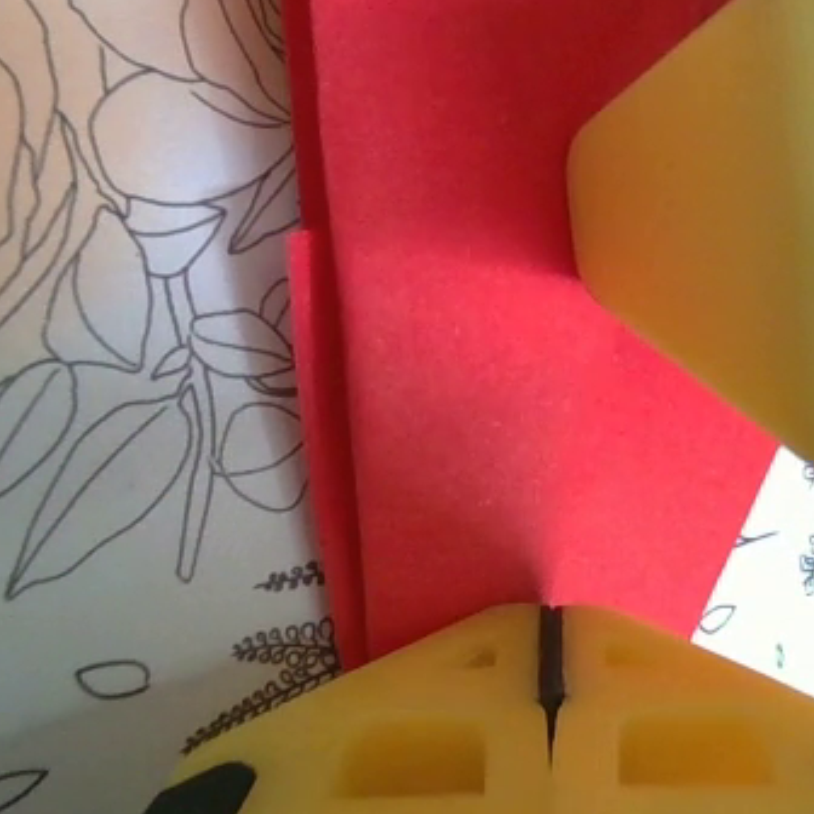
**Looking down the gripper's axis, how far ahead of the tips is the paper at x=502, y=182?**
1.9 centimeters.

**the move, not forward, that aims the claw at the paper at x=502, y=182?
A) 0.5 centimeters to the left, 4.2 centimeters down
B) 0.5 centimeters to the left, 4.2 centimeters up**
B

